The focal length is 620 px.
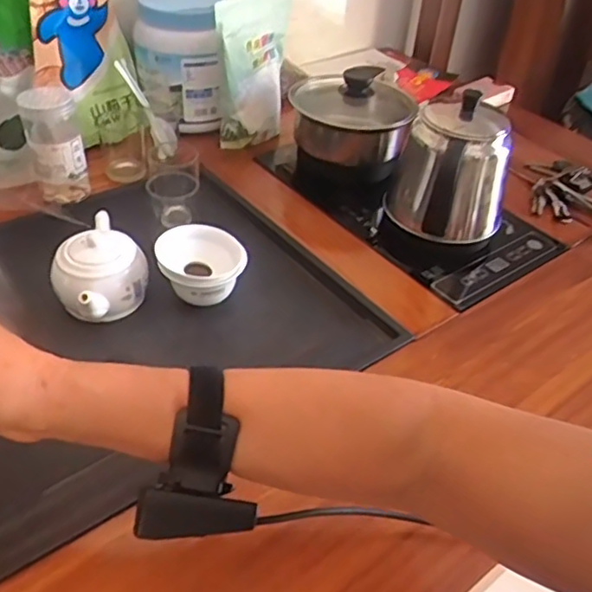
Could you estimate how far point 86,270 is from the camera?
0.536m

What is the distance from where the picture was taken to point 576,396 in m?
0.552

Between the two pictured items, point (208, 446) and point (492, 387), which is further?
point (492, 387)

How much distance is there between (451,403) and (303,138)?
1.334ft

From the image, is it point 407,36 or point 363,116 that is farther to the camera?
point 407,36

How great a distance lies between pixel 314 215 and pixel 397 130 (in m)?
0.123

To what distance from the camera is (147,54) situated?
689 mm

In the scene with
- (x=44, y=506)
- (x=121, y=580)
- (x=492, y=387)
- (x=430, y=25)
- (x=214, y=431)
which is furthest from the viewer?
(x=430, y=25)

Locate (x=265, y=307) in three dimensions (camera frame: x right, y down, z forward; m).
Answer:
(-0.029, 0.011, 0.585)

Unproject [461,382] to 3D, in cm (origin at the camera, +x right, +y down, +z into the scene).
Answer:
(14.1, 7.4, 52.5)

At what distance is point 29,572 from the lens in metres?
0.397

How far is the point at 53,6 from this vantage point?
2.108 feet

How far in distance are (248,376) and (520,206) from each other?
15.70 inches

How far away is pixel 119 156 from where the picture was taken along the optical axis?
68.6 centimetres

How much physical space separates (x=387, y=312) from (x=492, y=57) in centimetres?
34.2

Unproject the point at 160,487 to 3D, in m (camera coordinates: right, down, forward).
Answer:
(-0.077, 0.109, 0.352)

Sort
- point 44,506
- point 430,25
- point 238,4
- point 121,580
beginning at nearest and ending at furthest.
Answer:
point 121,580
point 44,506
point 238,4
point 430,25

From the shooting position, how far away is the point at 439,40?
0.707 m

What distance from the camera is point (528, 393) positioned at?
536 millimetres

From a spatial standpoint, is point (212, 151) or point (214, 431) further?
point (212, 151)

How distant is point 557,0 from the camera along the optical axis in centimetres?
52.6

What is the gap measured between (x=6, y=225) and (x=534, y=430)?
21.05 inches

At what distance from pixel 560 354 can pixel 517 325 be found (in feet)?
0.161
